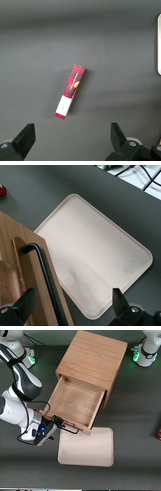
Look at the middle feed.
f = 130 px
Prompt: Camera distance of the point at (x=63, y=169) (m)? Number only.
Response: 0.567

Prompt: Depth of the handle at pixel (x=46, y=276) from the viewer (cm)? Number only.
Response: 17.1

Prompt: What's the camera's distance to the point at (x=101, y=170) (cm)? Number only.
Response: 50.9

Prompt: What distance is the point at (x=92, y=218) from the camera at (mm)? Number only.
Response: 469

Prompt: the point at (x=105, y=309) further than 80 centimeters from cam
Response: no

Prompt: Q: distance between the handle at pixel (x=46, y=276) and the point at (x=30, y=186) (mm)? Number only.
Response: 561

